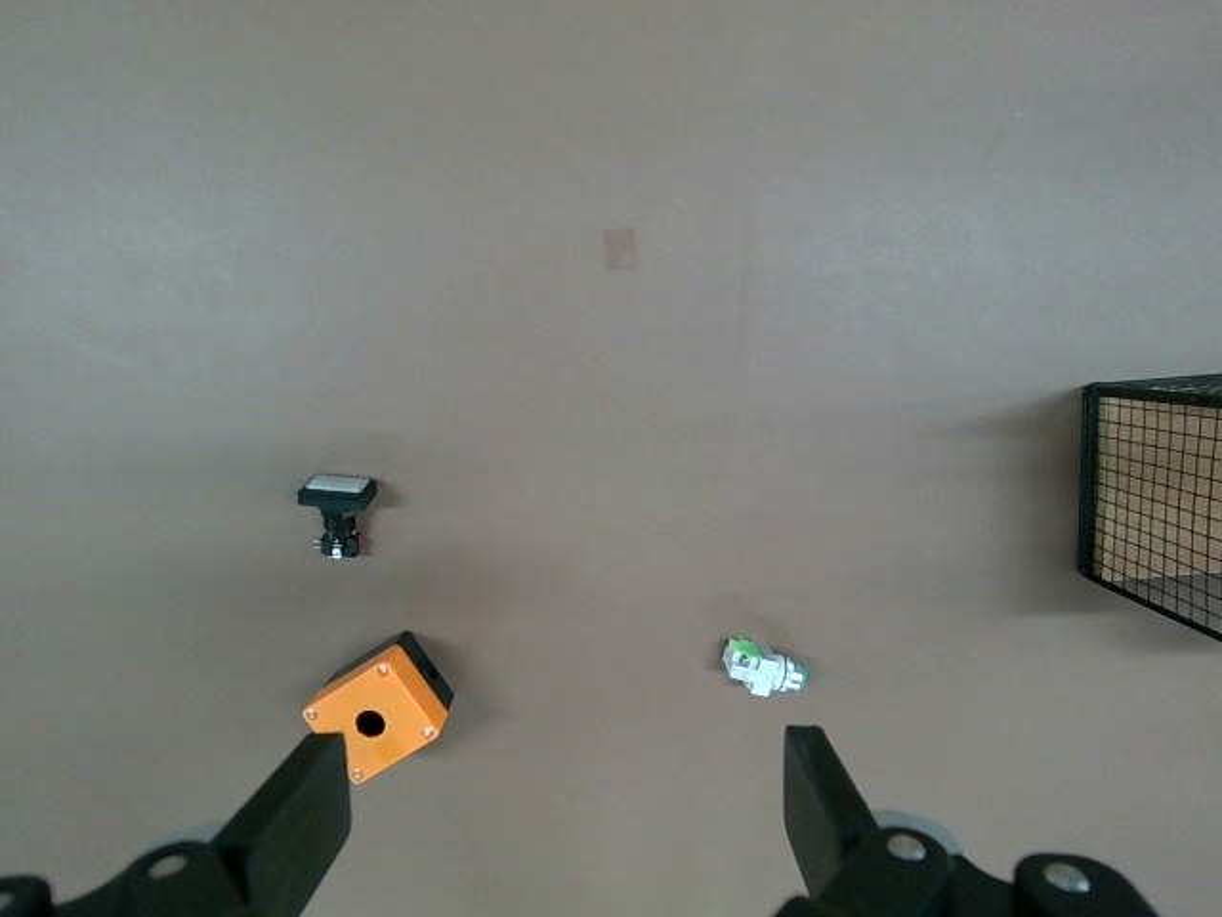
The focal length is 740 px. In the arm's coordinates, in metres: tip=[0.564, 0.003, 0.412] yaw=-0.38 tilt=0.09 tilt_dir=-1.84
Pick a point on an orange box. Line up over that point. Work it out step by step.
Orange box: at (388, 702)
Where the gripper would land: (598, 453)
Offset right in the image ≈ -0.157 m
Offset up in the image ≈ -0.169 m
Image right, in the arm's axes = (cos(yaw), sin(yaw)) = (cos(-0.38), sin(-0.38)) = (0.929, -0.371)
Image up, in the arm's axes = (-sin(yaw), cos(yaw)) = (0.371, 0.929)
Move = offset right × image right + offset up × image up = -0.157 × (0.929, -0.371) + (-0.169) × (0.371, 0.929) = (-0.209, -0.099) m
New position = tip + move = (0.564, 0.003) + (-0.209, -0.099) = (0.355, -0.096) m
Distance to move = √((-0.209)² + (-0.099)²) = 0.231 m
Already lined up (within 0.02 m)? 0.231 ≥ 0.02, so no
